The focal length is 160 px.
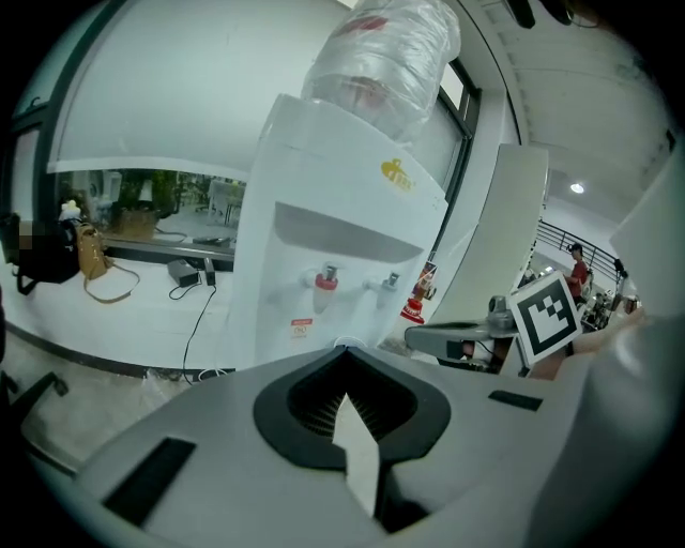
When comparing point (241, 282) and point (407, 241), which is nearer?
point (241, 282)

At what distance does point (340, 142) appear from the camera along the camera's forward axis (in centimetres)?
12.9

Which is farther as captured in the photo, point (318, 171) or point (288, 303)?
point (288, 303)

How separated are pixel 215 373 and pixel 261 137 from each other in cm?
79.1

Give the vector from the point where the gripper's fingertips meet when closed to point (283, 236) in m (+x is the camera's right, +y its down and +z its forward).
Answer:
(-0.073, -0.094, 0.058)

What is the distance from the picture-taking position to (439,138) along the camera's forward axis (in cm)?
92.9

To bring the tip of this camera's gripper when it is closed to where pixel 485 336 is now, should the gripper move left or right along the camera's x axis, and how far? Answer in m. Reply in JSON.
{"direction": "right", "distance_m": 0.134}

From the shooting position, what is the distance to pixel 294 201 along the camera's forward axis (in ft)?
0.45

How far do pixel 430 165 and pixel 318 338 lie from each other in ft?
4.58

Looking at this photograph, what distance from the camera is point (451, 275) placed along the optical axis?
3.878 feet

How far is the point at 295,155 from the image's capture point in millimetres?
118

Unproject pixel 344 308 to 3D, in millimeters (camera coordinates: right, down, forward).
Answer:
(3, 63, 281)

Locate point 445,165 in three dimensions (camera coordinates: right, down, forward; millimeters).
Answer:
(883, -927, 1093)

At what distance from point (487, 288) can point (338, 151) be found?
137.2 cm

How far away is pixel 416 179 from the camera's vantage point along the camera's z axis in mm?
188

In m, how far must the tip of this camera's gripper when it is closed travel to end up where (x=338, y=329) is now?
0.20

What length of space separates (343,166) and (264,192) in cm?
7.7

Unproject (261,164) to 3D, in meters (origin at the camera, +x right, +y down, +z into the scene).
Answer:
(-0.066, -0.090, 0.110)

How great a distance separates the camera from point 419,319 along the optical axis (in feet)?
2.04

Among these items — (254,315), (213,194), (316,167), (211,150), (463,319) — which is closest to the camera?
(316,167)

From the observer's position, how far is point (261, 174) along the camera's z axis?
0.374ft

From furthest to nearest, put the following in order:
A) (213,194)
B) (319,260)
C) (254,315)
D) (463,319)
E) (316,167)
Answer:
1. (463,319)
2. (213,194)
3. (319,260)
4. (254,315)
5. (316,167)

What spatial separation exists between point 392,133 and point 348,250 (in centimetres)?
20.3

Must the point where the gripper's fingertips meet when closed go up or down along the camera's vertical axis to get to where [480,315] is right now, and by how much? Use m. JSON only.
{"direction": "down", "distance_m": 0.263}

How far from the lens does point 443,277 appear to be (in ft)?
3.92

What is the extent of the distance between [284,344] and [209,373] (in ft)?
1.88
